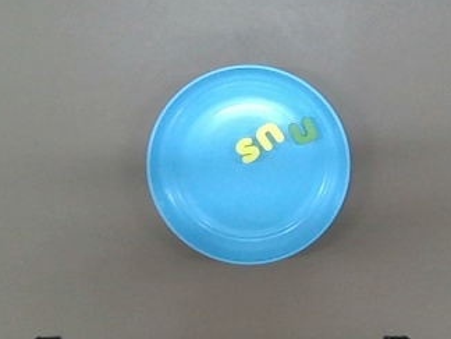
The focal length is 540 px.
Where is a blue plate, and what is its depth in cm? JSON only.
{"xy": [249, 152], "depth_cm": 53.6}
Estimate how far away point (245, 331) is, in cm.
57.5
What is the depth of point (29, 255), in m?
0.563
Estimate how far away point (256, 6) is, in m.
0.525
